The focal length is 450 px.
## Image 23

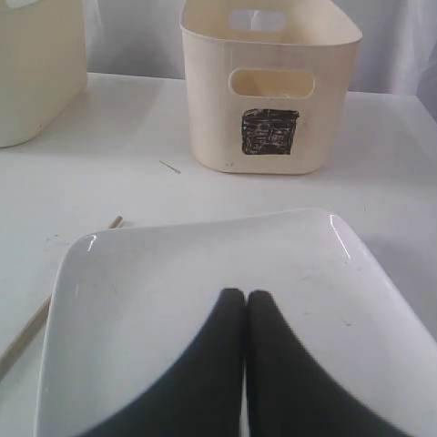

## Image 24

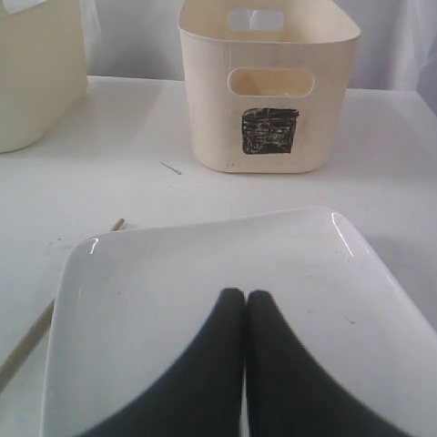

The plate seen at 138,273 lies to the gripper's left.
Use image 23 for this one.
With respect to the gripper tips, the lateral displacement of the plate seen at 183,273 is 1.9 inches to the left.
